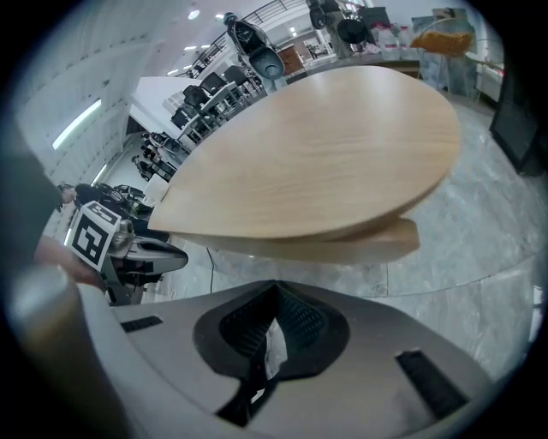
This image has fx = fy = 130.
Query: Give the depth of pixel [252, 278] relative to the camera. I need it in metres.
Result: 0.602 metres
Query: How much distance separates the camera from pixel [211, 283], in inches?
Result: 28.8 inches
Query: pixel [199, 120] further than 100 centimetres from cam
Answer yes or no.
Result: yes
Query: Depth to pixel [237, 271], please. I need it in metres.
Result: 0.669 metres
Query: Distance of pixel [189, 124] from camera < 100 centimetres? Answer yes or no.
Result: no
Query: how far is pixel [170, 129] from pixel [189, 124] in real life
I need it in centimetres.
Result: 104.4 centimetres
